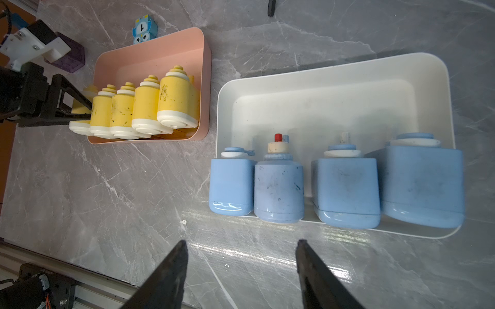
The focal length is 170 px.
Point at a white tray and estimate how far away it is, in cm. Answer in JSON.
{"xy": [379, 99], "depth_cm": 23.5}
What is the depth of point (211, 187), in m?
0.215
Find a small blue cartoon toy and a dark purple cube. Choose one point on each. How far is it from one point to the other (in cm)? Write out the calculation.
Small blue cartoon toy: at (145, 30), depth ≈ 37.3 cm
Dark purple cube: at (71, 62), depth ≈ 44.1 cm
Offset in the image plane ≈ 23.0 cm
Depth offset = 44.1 - 37.3 = 6.8 cm
Total distance = sqrt(offset in the image plane^2 + depth offset^2) = sqrt(23.0^2 + 6.8^2) = 24.0 cm
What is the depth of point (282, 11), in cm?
29.7
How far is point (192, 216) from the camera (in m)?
0.307
